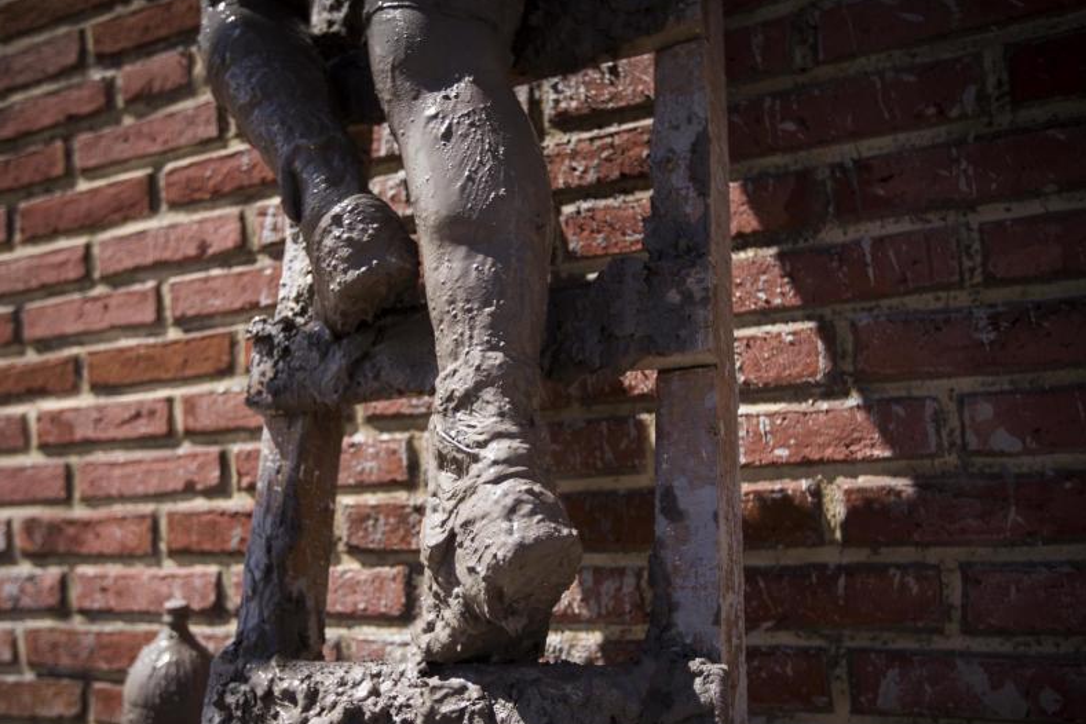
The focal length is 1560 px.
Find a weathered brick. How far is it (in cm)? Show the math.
Position in the image: (147, 136)
Endpoints: (75, 156), (218, 119)
Apparent size = √((218 − 75)² + (156 − 119)²) = 148 px
Real size ≈ 15.9 cm
Distance from the camera = focal length × real size / apparent size = 1560 × 15.9 / 148 = 167.6 cm
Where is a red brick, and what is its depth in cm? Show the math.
Position in the image: (856, 108)
Endpoints: (730, 132), (980, 83)
Apparent size = √((980 − 730)² + (132 − 83)²) = 255 px
Real size ≈ 22.0 cm
Distance from the camera = focal length × real size / apparent size = 1560 × 22.0 / 255 = 134.6 cm
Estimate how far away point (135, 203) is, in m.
1.684
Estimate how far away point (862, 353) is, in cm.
133.0
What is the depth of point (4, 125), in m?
1.779
